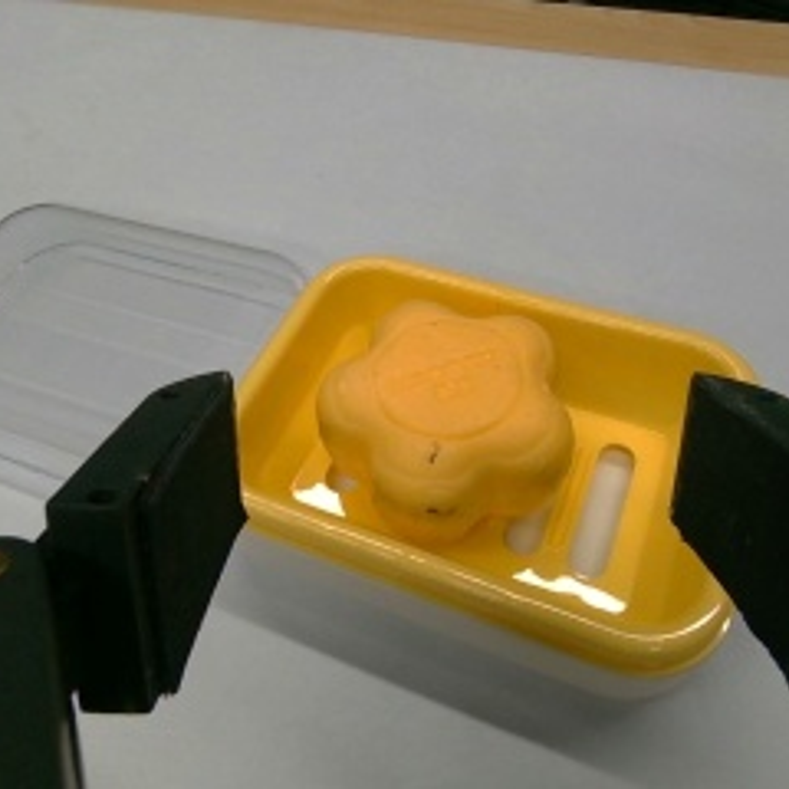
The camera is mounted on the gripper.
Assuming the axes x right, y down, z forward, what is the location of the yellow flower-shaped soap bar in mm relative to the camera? (10, 3, 168)
